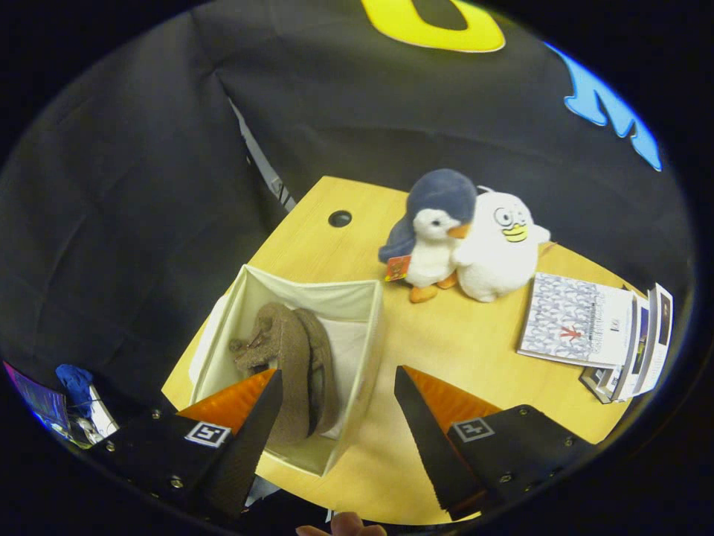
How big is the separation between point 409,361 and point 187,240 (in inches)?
32.30

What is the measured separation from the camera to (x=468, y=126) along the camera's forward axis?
42.6 centimetres

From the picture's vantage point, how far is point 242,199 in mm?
838

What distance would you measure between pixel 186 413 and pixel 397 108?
2.216 feet

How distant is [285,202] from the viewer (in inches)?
48.15

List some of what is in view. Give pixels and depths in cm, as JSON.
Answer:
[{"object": "open cream storage box", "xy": [353, 301], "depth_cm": 32.7}, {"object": "desk", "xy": [449, 342], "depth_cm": 38.7}]

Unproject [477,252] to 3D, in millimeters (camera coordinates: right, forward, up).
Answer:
(180, 335, 27)

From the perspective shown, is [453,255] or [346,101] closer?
[453,255]

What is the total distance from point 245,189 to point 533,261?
935 millimetres

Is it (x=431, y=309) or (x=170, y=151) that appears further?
(x=170, y=151)

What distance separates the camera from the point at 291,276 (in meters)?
0.523

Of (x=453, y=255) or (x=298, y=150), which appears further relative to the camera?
(x=298, y=150)

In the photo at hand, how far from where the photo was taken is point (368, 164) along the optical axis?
0.649 meters

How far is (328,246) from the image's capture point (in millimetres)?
559

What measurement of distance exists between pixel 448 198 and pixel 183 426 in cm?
33.3

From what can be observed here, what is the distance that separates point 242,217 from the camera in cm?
88.0

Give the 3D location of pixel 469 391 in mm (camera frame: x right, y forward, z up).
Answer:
(194, 328, -231)

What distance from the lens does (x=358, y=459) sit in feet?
0.916
